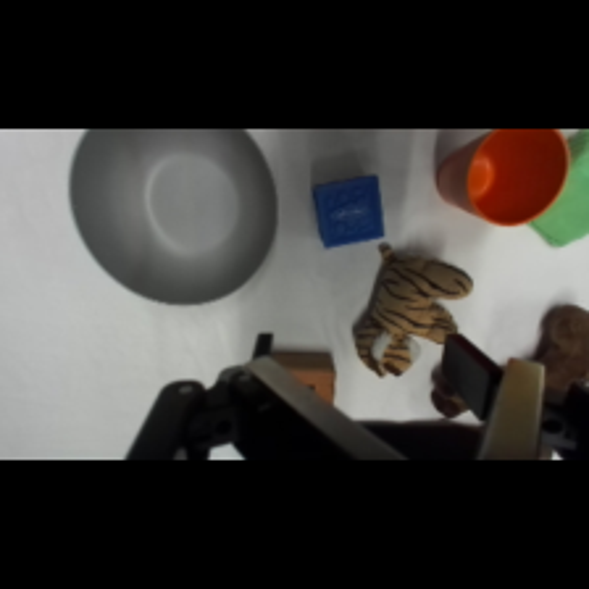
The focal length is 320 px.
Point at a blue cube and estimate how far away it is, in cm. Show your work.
Location: (351, 211)
Edges: (320, 216), (380, 207)
Span in the image = √((380 − 320)² + (216 − 207)²) = 61 px
Real span ≈ 5.5 cm
Distance from the camera = focal length × real span / span in the image = 320 × 5.5 / 61 = 28.9 cm
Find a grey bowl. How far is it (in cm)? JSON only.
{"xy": [174, 216], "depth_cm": 33.5}
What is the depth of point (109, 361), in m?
0.39
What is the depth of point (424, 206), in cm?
33.8
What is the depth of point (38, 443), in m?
0.42
